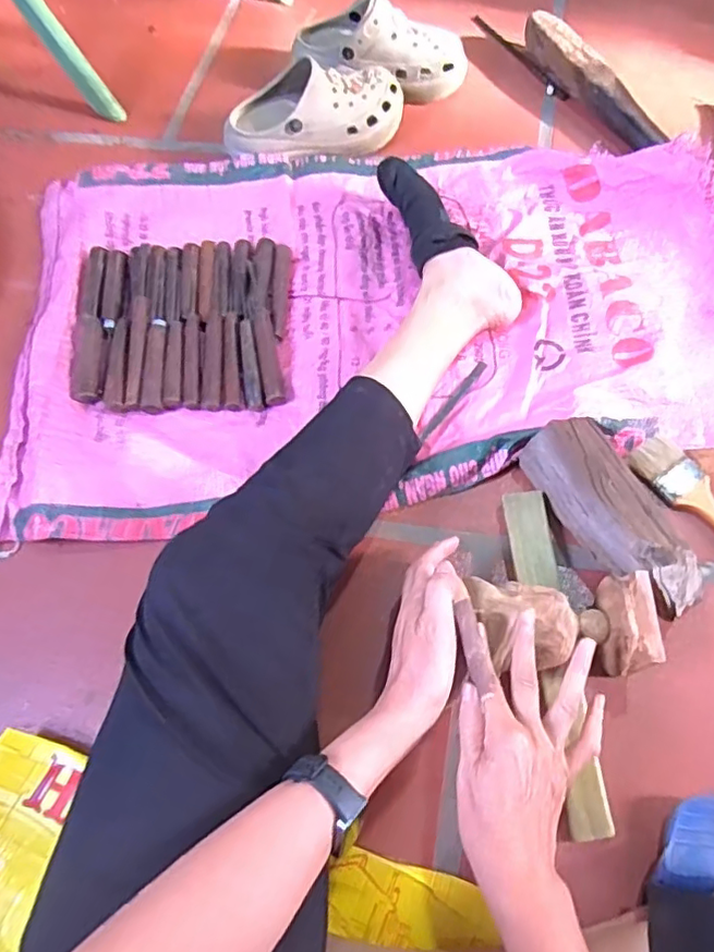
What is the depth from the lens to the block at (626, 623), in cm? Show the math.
Edges: (610, 575), (629, 675)
Physical size parallel to the image plane ≈ 8.2 cm
Size in pixels = sqrt((629 - 610)^2 + (675 - 575)^2) = 102 px
Focal length ≈ 620 px
Distance from the camera = focal length * physical size / size in pixels = 620 * 8.2 / 102 = 49.8 cm
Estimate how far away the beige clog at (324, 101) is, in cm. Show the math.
Edges: (230, 112), (402, 114)
Physical size parallel to the image plane ≈ 22.0 cm
Size in pixels = sqrt((402 - 230)^2 + (114 - 112)^2) = 172 px
Distance from the camera = focal length * physical size / size in pixels = 620 * 22.0 / 172 = 79.3 cm
